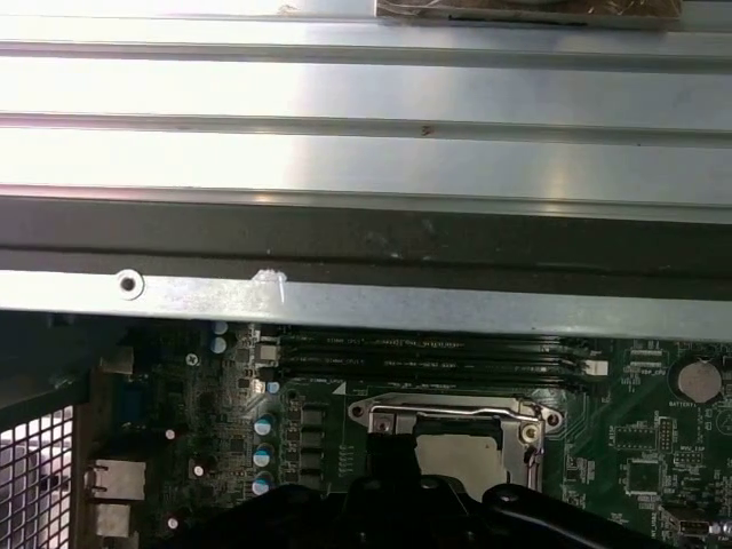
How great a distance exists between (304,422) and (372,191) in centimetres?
12.3

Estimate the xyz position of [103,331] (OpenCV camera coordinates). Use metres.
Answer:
(-0.094, 0.019, 0.162)

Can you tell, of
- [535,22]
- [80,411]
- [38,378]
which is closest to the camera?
[38,378]

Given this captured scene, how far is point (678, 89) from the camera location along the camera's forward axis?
0.24 m

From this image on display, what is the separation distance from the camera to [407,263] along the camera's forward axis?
71 mm

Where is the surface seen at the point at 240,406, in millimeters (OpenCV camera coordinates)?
(-60, 62, 221)

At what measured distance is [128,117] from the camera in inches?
9.84

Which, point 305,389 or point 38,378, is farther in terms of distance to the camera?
point 305,389

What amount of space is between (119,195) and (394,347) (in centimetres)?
17.0

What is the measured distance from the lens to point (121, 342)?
0.20 metres

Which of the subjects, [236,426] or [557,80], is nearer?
[236,426]

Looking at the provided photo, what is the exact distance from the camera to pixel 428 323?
71mm

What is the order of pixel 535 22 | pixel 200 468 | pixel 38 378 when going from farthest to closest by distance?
pixel 535 22
pixel 200 468
pixel 38 378

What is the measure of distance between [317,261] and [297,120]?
198mm

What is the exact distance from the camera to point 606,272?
0.07 meters

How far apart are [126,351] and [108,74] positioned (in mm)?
159

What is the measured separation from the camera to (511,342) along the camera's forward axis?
216mm

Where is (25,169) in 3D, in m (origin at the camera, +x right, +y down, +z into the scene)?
(-0.186, -0.061, 0.247)

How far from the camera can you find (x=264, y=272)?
0.236ft

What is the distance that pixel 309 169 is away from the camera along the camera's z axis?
24.5cm

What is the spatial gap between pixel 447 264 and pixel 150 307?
4.8 cm

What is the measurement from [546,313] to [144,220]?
0.213ft

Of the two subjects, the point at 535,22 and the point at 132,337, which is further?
the point at 535,22
